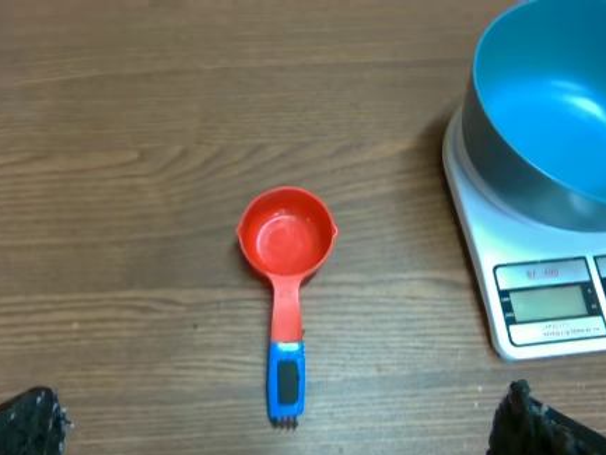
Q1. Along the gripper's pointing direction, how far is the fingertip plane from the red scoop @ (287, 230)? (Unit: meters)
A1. 0.229

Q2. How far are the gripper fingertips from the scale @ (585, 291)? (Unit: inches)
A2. 11.5

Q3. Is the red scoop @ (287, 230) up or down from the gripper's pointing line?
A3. down

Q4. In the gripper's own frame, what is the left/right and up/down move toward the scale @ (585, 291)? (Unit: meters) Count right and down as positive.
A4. 0.204, 0.085

